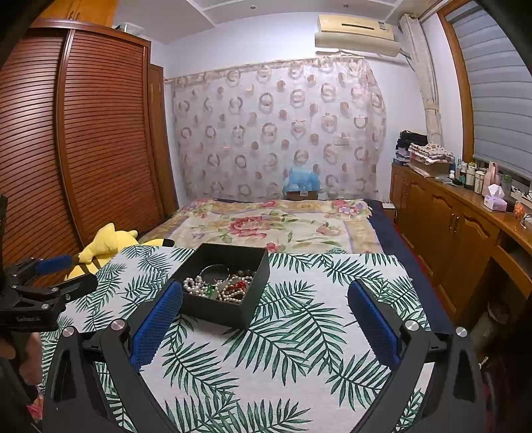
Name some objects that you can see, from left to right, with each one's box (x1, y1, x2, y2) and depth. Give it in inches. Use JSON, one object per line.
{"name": "yellow plush toy", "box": [65, 223, 174, 280], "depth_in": 24.4}
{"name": "floral bedspread", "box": [141, 199, 382, 253], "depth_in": 47.3}
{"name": "black open box", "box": [171, 243, 270, 329], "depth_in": 14.2}
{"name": "blue plastic bag", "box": [283, 168, 320, 194], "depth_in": 81.6}

